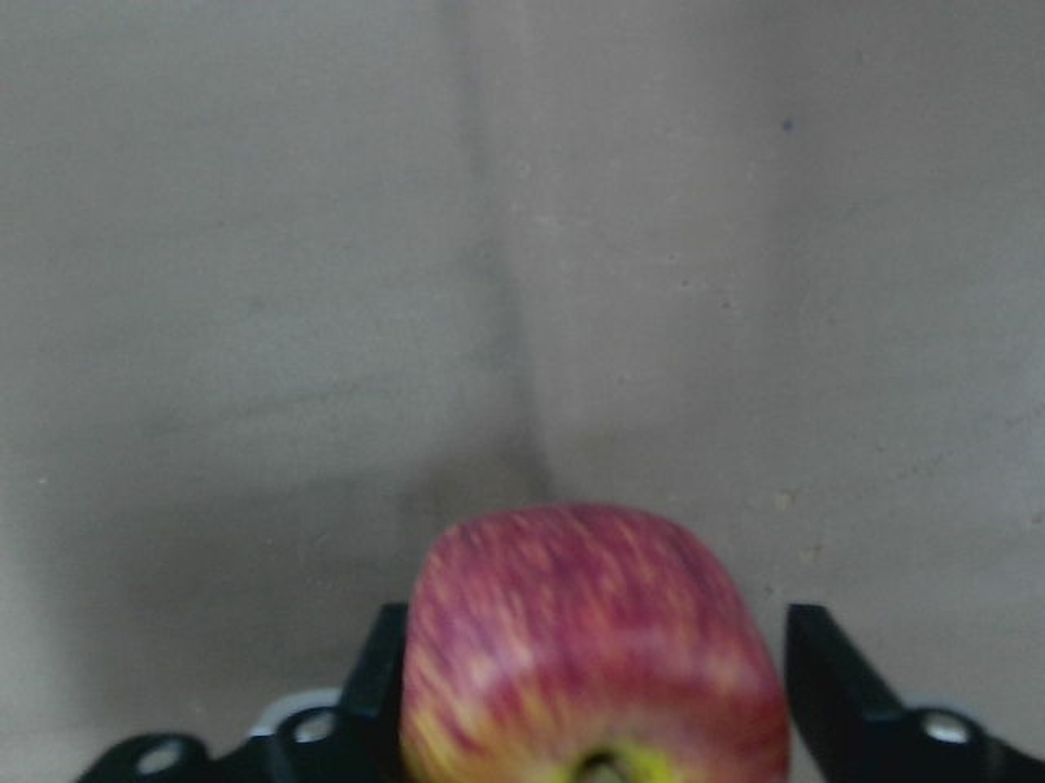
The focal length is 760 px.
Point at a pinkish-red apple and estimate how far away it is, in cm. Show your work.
Pixel: (582, 640)
Edges: (407, 643), (763, 643)
Size in the image = 763 - 407 = 356 px
Actual size ≈ 5.4 cm
Depth = focal length * actual size / size in the image = 760 * 5.4 / 356 = 11.5 cm
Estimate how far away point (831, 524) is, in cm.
16.7
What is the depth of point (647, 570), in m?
0.114
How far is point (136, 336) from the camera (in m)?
0.157
